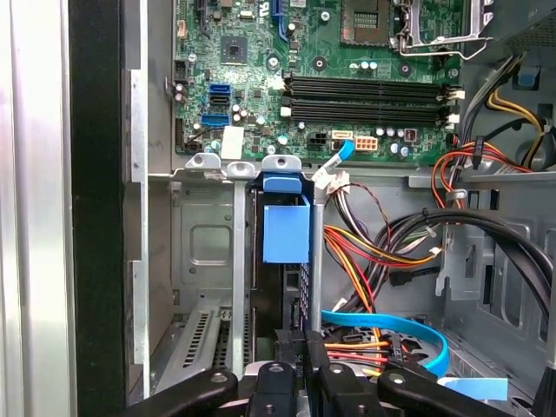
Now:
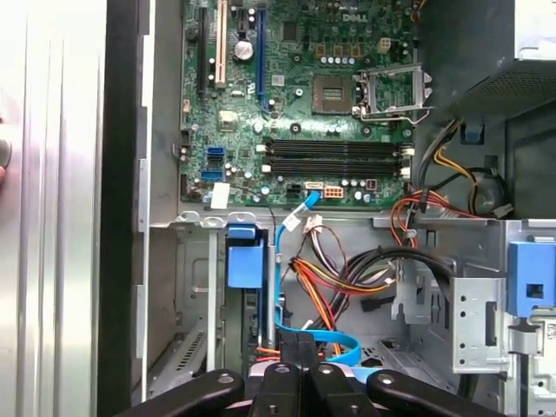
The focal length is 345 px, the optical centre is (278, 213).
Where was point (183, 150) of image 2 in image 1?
[179, 87]
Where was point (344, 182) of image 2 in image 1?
[379, 132]
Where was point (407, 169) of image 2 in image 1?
[456, 116]
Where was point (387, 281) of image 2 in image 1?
[434, 250]
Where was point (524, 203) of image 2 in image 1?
out of view
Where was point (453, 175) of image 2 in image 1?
[502, 126]
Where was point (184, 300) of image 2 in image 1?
[182, 275]
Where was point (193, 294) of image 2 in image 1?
[192, 267]
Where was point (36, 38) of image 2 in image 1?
out of view
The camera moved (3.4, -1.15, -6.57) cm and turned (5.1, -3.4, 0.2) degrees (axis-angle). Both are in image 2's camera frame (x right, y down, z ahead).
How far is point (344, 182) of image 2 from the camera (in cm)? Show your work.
In image 1: (379, 132)
Lens distortion: small
Without the rotation = (379, 132) rotated by (-5.1, 3.4, -0.2) degrees = (399, 162)
Disparity in x = 399 - 344 = 55 px
Pixels from centre = 399 - 278 = 121 px
Depth = (focal length × move right - pixels from centre × move ahead) / disparity = (345 × 3.4 - 121 × (-6.57)) / 55 = (1173 - (-794.97)) / 55 = 1967.97 / 55 = 35.8 cm
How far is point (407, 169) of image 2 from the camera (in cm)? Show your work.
In image 1: (456, 116)
Lens distortion: small
Without the rotation = (456, 116) rotated by (-5.1, 3.4, -0.2) degrees = (478, 145)
Disparity in x = 478 - 407 = 71 px
Pixels from centre = 478 - 278 = 200 px
Depth = (focal length × move right - pixels from centre × move ahead) / disparity = (345 × 3.4 - 200 × (-6.57)) / 71 = (1173 - (-1314)) / 71 = 2487 / 71 = 35.0 cm
